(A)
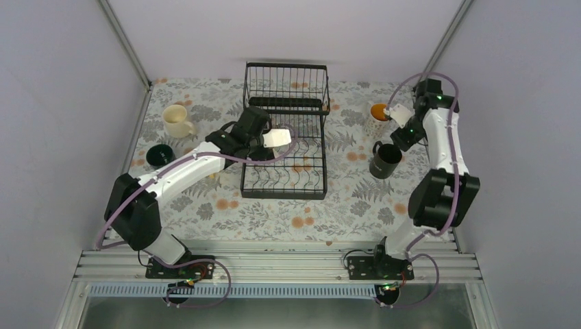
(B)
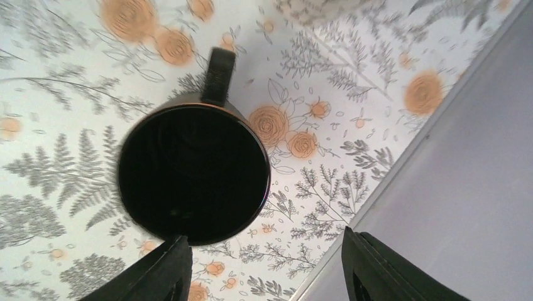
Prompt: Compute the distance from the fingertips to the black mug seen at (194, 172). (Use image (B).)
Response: 15.7cm

